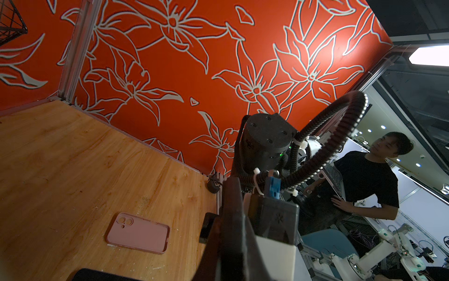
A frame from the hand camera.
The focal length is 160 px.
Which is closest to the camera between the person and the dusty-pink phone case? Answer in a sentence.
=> The dusty-pink phone case is nearer the lens.
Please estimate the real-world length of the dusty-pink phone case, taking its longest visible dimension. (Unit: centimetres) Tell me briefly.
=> close to 15.4cm
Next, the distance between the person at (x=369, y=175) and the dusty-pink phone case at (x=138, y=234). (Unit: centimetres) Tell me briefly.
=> 163.6cm
